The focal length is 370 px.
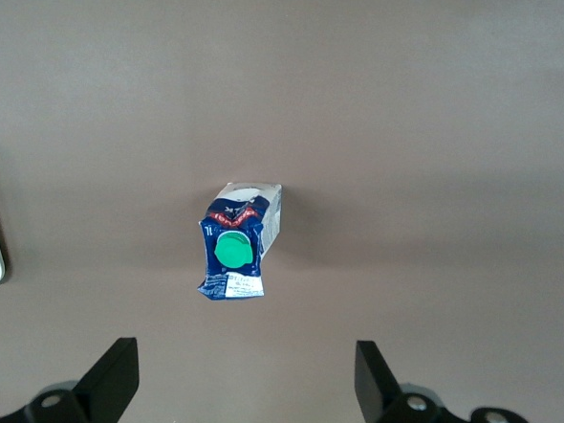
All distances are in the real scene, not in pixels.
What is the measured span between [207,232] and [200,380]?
380 millimetres

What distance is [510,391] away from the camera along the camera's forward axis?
0.575 m

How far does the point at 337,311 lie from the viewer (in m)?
0.556

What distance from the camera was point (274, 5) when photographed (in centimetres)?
45.2

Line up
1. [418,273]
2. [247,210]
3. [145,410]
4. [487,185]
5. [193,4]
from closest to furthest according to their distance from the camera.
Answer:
[247,210] → [193,4] → [487,185] → [418,273] → [145,410]

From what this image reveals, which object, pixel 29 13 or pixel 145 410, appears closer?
pixel 29 13

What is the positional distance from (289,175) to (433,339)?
0.331 meters

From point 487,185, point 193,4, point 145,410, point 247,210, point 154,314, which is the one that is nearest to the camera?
point 247,210

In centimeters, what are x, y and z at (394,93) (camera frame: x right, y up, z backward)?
(14.2, 14.9, -47.1)

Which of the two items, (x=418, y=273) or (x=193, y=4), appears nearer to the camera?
(x=193, y=4)

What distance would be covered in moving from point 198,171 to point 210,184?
0.024 metres

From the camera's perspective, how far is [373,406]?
0.121 metres

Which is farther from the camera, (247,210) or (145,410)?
(145,410)

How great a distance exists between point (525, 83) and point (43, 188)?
665 millimetres

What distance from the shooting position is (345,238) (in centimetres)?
52.5

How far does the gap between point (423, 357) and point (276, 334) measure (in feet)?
0.747

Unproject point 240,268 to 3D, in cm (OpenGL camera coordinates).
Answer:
(-3.8, -5.2, -33.9)

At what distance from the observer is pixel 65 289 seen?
57.4 cm

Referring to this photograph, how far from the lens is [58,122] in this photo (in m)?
0.505

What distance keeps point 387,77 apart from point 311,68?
9.6 cm

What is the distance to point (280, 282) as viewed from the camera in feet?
1.801

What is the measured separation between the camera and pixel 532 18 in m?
0.440

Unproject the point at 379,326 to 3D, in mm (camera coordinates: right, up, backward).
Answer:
(146, -174, -559)
